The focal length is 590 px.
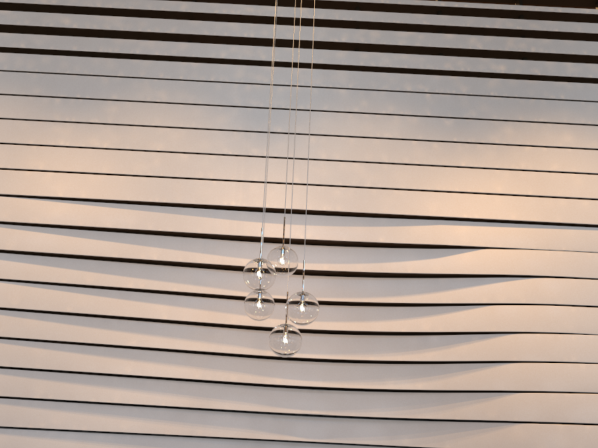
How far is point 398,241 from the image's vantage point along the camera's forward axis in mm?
3845

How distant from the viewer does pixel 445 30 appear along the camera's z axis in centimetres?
443

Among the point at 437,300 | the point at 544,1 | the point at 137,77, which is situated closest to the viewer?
the point at 437,300

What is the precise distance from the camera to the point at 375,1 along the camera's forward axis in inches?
175

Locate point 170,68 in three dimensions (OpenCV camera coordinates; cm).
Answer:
(-88, -106, 416)

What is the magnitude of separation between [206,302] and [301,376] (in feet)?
2.68

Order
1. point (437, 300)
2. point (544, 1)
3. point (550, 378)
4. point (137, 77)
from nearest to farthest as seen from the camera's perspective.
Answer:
point (550, 378), point (437, 300), point (137, 77), point (544, 1)

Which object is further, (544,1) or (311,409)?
(544,1)

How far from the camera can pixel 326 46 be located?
435 centimetres

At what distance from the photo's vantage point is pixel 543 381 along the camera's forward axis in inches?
139

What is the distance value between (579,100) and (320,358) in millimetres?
2498

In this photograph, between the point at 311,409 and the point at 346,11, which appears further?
the point at 346,11

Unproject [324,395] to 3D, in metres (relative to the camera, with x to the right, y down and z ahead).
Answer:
(0.18, 1.18, 3.99)

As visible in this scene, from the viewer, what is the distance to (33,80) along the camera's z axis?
13.4 ft

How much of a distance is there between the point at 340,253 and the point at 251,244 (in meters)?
0.59

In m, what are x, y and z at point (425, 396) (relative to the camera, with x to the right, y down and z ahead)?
(0.83, 1.13, 3.83)

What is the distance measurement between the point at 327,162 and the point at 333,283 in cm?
80

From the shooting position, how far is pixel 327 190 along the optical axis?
12.8 feet

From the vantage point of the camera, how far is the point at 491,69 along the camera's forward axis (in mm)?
4266

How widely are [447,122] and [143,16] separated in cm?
228

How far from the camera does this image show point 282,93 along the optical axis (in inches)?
163

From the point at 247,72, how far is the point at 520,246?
2151 millimetres

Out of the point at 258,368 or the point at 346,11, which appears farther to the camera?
the point at 346,11
